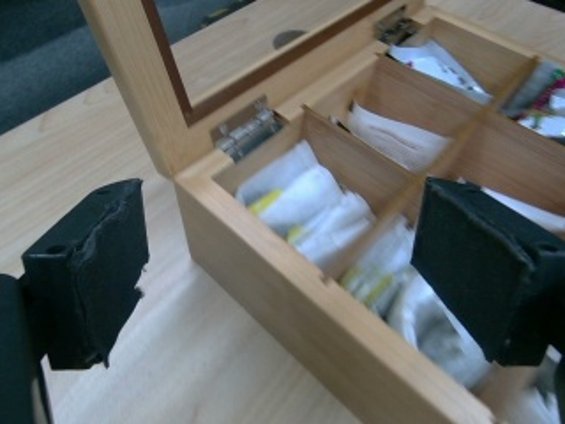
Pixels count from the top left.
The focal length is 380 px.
Q: The hinge at [249, 128] is how far from the lid at [267, 43], in cm?
A: 21.3cm.
Q: I'm about to grab the hinge at [249, 128]. How wide is it, in cm?
A: 1.8cm.
Q: depth of the hinge at [249, 128]
Use cm.
A: 19.3cm.
Q: Estimate the camera's range to the lid. Use cm.
A: 36.8cm.
